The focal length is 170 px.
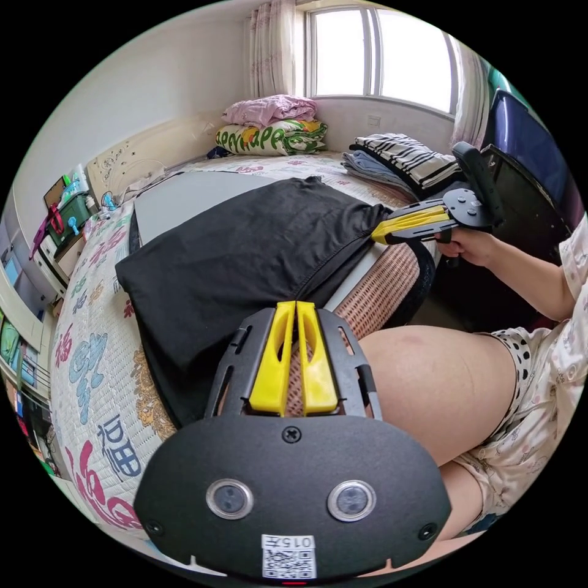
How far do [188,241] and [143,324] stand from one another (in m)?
0.18

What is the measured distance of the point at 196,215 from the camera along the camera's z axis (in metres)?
0.35

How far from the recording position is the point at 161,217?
1.423 ft

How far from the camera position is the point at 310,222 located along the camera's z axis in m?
0.32

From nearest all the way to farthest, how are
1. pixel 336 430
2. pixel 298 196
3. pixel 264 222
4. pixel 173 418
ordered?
pixel 336 430
pixel 173 418
pixel 264 222
pixel 298 196

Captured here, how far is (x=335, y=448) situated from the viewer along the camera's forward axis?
4.1 cm

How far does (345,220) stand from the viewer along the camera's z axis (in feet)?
1.03

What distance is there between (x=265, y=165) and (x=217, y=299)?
99.9 centimetres

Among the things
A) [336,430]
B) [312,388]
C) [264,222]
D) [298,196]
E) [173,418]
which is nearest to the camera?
[336,430]

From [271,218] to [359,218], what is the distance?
182 mm

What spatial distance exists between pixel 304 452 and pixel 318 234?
29.8cm

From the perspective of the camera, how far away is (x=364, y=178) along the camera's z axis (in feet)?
2.02

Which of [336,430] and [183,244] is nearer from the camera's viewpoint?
[336,430]

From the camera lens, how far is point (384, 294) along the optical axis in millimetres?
254

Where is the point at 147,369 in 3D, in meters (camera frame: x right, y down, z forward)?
(-0.206, 0.097, 0.173)

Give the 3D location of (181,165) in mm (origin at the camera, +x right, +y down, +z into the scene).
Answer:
(-1313, -1546, 1344)

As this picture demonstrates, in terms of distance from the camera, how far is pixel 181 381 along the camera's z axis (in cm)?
15.6

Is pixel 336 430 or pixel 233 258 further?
pixel 233 258

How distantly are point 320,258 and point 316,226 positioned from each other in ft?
0.31

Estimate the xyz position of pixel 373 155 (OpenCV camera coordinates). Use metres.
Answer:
(0.314, -0.584, 0.508)

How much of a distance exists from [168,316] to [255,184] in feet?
1.78

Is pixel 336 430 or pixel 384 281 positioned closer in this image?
pixel 336 430

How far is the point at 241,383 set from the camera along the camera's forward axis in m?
0.07
